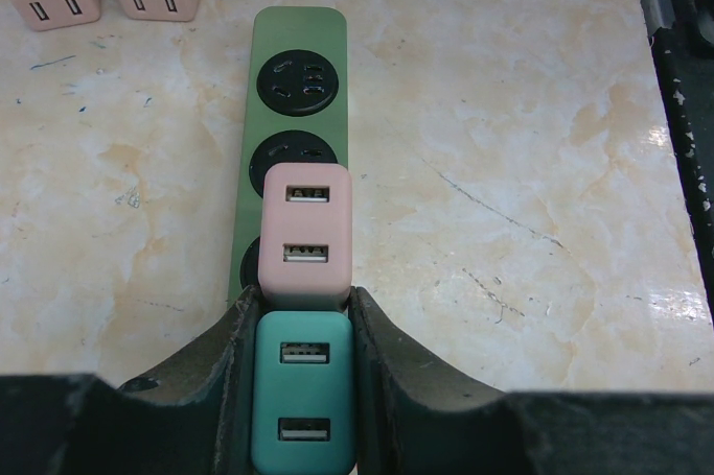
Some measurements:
If a robot cleared objects in order of distance from the camera, nearest first, would the teal USB plug be cleared before the round socket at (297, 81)? Answer: yes
Using a depth slice that isolates whichever of the round socket and the teal USB plug is nearer, would the slice contain the teal USB plug? Answer: yes
